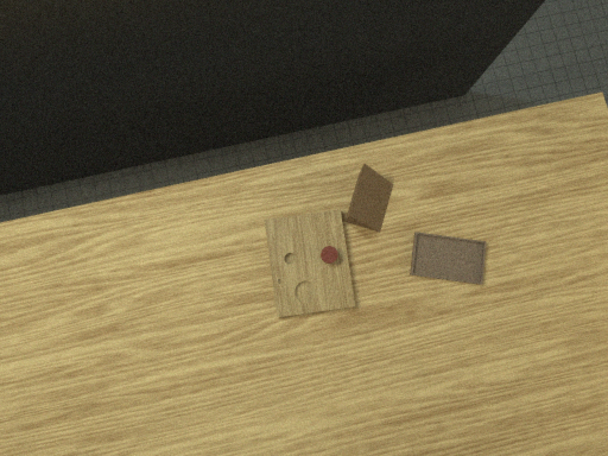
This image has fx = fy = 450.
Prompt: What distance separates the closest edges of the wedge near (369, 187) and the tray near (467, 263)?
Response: 2.7 inches.

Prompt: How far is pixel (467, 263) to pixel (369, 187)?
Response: 10.2 inches.

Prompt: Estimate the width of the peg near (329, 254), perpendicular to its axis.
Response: 1.3 inches.

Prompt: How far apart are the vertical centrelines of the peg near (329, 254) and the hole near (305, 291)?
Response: 3.5 inches.

